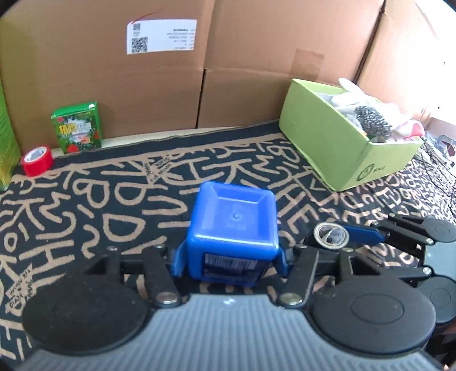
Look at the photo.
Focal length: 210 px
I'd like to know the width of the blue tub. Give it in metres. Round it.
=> 0.05
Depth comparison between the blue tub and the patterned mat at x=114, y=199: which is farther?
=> patterned mat
